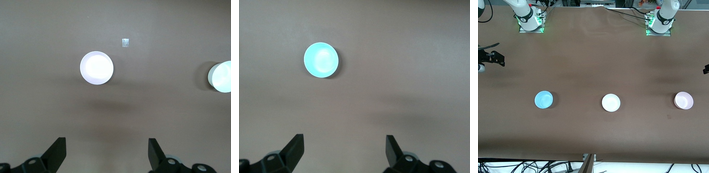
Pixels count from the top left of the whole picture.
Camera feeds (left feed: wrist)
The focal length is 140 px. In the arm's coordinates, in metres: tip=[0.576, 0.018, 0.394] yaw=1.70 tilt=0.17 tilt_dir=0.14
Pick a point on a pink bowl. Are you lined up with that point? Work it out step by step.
Pink bowl: pixel (96, 67)
Spot straight below the gripper: (113, 78)
Gap right in the image ≈ -0.063 m
Gap up in the image ≈ 0.042 m
Image right, in the arm's axes = (cos(yaw), sin(yaw)) = (cos(1.70), sin(1.70)) = (-0.129, 0.992)
Image up, in the arm's axes = (-sin(yaw), cos(yaw)) = (-0.992, -0.129)
Move = gap right × image right + gap up × image up = -0.063 × (-0.129, 0.992) + 0.042 × (-0.992, -0.129) = (-0.034, -0.068) m
Target = tip + move = (0.576, 0.018) + (-0.034, -0.068) = (0.542, -0.050) m
Length of the move = √((-0.034)² + (-0.068)²) = 0.076 m
Lined up (within 0.02 m)? 0.076 ≥ 0.02, so no
